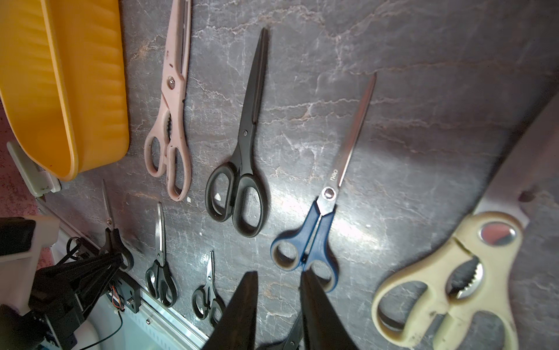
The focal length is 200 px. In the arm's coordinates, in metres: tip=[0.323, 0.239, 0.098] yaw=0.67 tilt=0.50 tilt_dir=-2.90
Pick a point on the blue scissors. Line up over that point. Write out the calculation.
Blue scissors: pixel (323, 208)
Spot straight below the gripper: (319, 213)
Offset right in the picture ~ 0.002 m
Offset up in the picture ~ 0.005 m
Picture right, in the arm's axes = (cos(yaw), sin(yaw)) = (cos(0.67), sin(0.67)) = (0.784, 0.621)
Picture up, in the arm's axes = (-sin(yaw), cos(yaw)) = (-0.621, 0.784)
Move = offset right * picture right + offset up * picture up = 0.002 * (0.784, 0.621) + 0.005 * (-0.621, 0.784) = (-0.002, 0.005) m
Target = tip + move = (0.323, 0.239) + (-0.002, 0.005) = (0.321, 0.244) m
Length of the move = sqrt((-0.002)**2 + 0.005**2) = 0.005 m
Lined up before the move (within 0.02 m)? 0.005 < 0.02, so yes
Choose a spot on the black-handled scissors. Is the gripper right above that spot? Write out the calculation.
Black-handled scissors: pixel (235, 169)
Spot straight below the gripper: (319, 213)
Offset right in the picture ~ -0.084 m
Offset up in the picture ~ 0.027 m
Picture right, in the arm's axes = (cos(yaw), sin(yaw)) = (cos(0.67), sin(0.67)) = (0.784, 0.621)
Picture up, in the arm's axes = (-sin(yaw), cos(yaw)) = (-0.621, 0.784)
Move = offset right * picture right + offset up * picture up = -0.084 * (0.784, 0.621) + 0.027 * (-0.621, 0.784) = (-0.083, -0.031) m
Target = tip + move = (0.323, 0.239) + (-0.083, -0.031) = (0.240, 0.208) m
Length of the move = sqrt((-0.083)**2 + (-0.031)**2) = 0.089 m
Lined up (within 0.02 m)? 0.089 >= 0.02, so no
